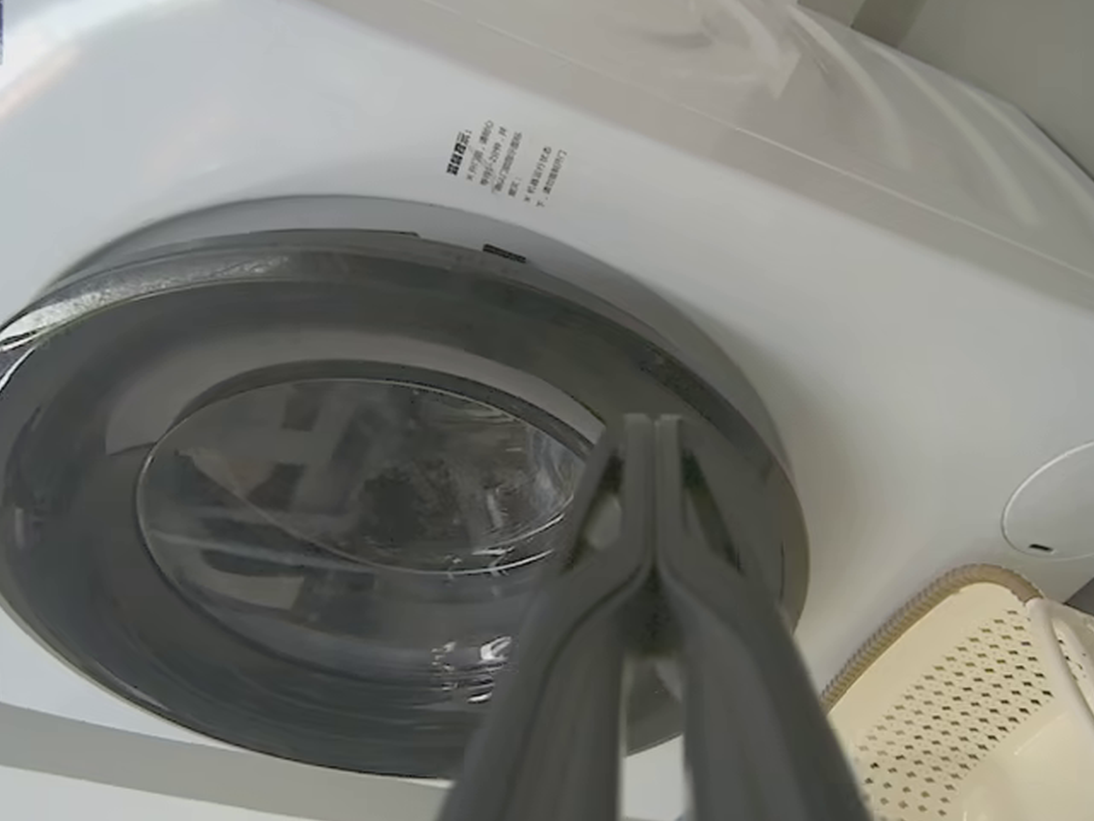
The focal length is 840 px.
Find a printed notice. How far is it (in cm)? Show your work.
Pixel: (502, 157)
Opposite edges: (453, 142), (557, 181)
Size in pixels = sqrt((557 - 453)^2 + (181 - 142)^2) = 111 px
Actual size ≈ 4.6 cm
Distance = focal length * actual size / size in pixels = 840 * 4.6 / 111 = 34.8 cm
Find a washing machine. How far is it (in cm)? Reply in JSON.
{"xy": [267, 171], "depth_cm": 35.8}
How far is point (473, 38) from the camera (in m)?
0.347
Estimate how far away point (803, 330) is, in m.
0.418
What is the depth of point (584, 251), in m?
0.381
